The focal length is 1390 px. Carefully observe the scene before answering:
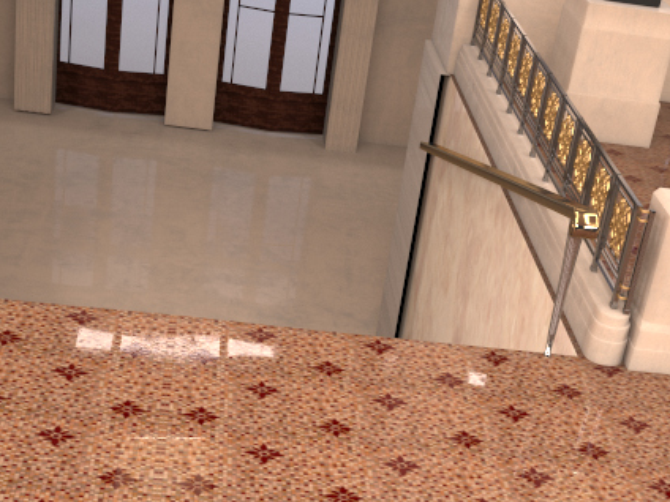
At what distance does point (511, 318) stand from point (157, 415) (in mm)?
3151

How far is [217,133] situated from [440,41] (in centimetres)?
723

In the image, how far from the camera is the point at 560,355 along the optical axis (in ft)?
22.4

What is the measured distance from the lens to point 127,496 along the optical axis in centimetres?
517

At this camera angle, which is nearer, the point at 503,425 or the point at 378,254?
the point at 503,425

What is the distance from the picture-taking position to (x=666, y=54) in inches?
396

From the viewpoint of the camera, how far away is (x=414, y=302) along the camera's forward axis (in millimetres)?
11817

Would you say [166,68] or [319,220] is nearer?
[319,220]

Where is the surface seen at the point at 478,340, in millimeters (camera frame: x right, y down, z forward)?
(944, 588, 9175)

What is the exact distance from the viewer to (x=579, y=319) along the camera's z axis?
7032 mm

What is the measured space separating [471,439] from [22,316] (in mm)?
2131

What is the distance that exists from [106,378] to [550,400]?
6.62 feet

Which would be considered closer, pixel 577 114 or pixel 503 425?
pixel 503 425

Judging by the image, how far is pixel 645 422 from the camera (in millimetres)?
6302

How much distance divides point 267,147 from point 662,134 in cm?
846

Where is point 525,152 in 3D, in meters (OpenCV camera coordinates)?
(1.20, -0.61, 8.92)

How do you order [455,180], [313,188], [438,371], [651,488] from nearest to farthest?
[651,488], [438,371], [455,180], [313,188]

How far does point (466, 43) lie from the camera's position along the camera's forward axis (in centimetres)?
1130

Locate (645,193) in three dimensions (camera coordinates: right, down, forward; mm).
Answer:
(2063, -376, 9337)

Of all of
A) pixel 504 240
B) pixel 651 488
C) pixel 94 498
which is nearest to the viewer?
pixel 94 498

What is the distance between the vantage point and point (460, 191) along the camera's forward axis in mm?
10356

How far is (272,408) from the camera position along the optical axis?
19.5 feet

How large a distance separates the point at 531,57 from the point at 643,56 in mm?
1266
